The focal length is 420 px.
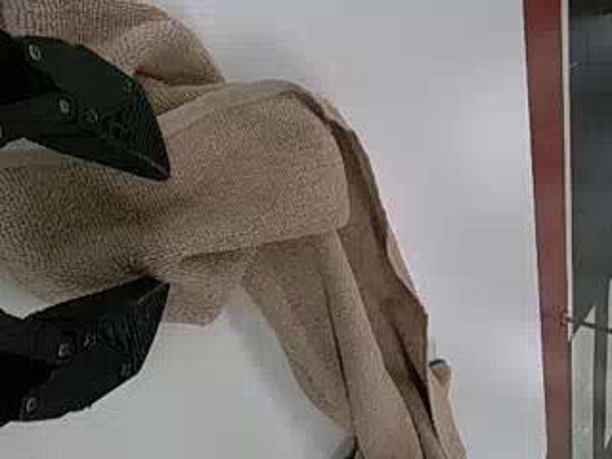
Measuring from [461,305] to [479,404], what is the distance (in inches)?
6.28

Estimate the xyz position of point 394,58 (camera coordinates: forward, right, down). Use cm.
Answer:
(33.5, 7.3, -14.0)

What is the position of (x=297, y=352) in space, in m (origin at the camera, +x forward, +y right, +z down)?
(0.292, -0.006, 0.087)

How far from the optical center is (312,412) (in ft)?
1.092

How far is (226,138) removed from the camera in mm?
212

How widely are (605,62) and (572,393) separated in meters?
2.693

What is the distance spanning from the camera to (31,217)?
181 millimetres

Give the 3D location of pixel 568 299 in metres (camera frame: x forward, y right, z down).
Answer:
(3.111, 2.014, 0.535)

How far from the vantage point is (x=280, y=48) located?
0.873ft

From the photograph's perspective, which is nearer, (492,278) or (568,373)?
(492,278)

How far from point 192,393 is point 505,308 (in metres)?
0.431

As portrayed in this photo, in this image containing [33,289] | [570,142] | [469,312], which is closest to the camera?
[33,289]

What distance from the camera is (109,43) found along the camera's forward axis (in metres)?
0.192

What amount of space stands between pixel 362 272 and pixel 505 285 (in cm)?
28.9

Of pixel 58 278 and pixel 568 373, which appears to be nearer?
pixel 58 278

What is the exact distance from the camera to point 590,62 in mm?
2765

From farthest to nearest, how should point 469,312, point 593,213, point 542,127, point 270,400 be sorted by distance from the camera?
point 593,213 → point 542,127 → point 469,312 → point 270,400

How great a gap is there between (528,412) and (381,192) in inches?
20.36

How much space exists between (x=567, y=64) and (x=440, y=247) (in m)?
2.779

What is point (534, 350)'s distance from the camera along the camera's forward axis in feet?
2.036

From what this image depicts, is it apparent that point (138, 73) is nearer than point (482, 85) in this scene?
Yes

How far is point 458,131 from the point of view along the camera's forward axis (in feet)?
1.340

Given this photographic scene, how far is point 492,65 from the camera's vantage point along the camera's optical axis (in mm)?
433
